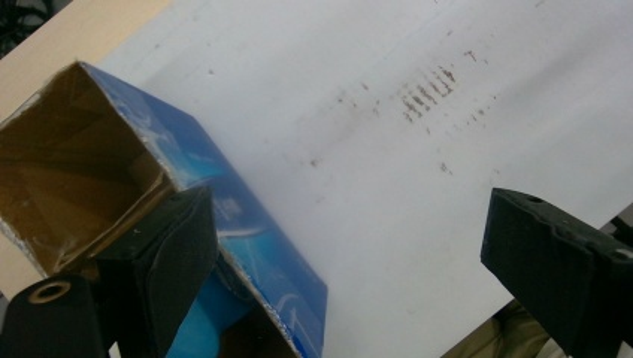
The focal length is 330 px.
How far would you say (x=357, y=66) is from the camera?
365 mm

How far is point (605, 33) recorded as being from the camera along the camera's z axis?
36.0 centimetres

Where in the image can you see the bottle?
(202, 319)

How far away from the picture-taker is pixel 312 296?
29.2 centimetres

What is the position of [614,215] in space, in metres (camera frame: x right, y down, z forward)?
(0.332, 0.040, 0.359)

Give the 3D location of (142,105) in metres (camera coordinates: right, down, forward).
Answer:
(-0.127, -0.054, 0.234)

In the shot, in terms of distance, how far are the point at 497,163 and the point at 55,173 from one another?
0.427 metres

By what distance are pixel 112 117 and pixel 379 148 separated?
26.0cm

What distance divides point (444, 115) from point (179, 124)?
0.276 metres

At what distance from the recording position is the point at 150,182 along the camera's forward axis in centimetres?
36.3

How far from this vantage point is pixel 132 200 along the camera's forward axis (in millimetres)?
333

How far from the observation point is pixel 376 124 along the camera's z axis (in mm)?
363

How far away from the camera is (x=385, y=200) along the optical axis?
14.26 inches

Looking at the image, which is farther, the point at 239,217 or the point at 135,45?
the point at 135,45

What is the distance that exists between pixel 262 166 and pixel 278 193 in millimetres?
35

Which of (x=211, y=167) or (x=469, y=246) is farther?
(x=469, y=246)

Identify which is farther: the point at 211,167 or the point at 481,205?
the point at 481,205

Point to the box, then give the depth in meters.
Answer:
(224, 217), 0.226 meters

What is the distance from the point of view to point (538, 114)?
14.19 inches
